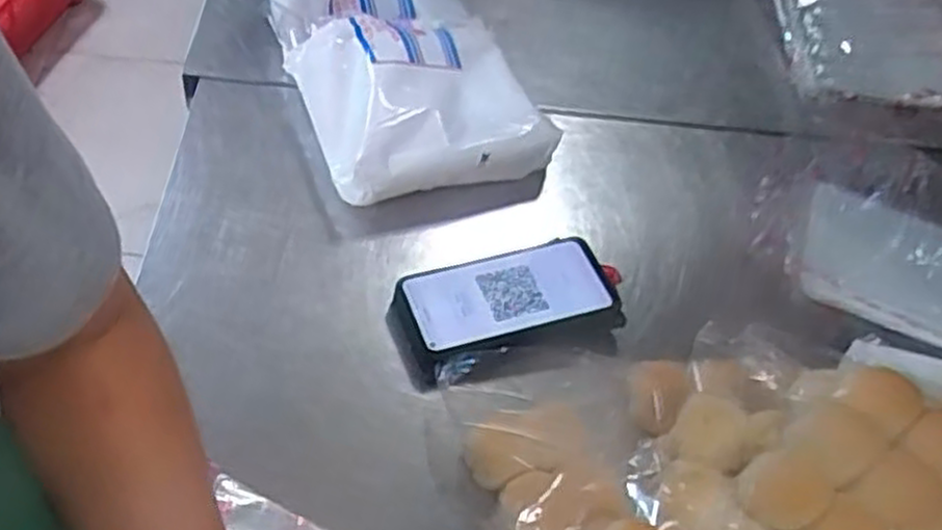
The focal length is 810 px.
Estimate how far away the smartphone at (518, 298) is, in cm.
61.3
